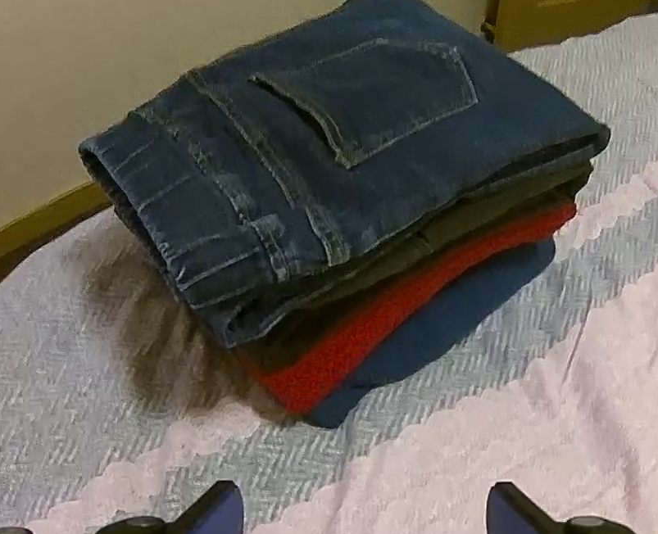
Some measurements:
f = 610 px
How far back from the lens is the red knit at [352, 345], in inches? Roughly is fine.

16

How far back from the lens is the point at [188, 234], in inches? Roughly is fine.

13

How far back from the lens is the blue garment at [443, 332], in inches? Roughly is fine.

18

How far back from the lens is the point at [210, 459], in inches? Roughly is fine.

16

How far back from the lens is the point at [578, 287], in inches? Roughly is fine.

20

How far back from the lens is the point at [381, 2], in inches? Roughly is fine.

19

